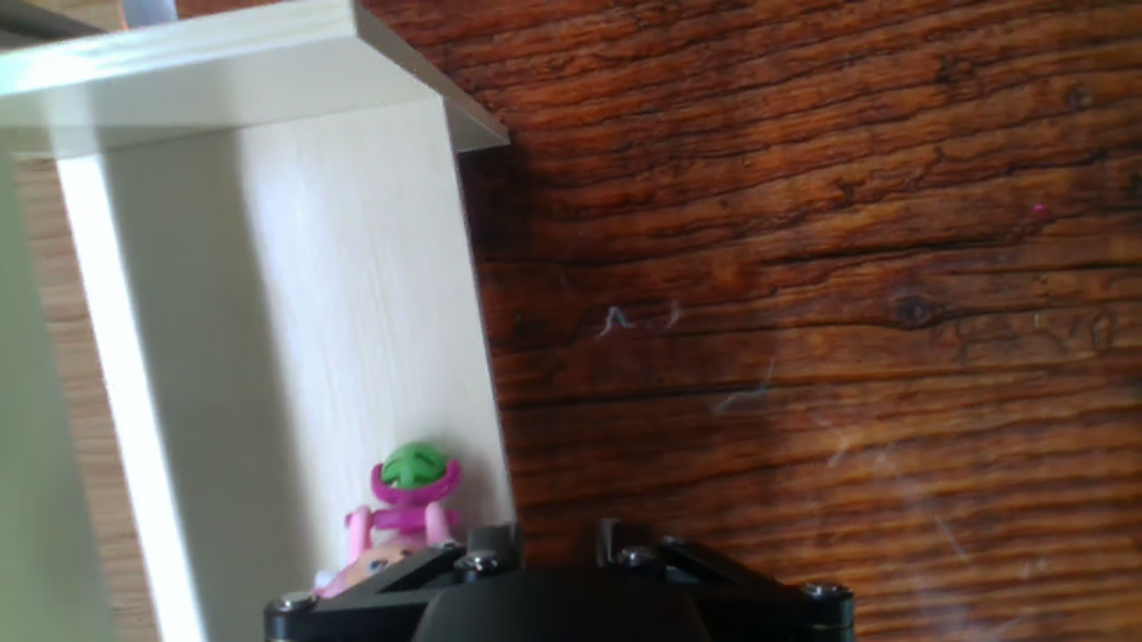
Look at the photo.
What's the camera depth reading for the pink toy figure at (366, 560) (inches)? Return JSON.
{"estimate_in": 11.3}
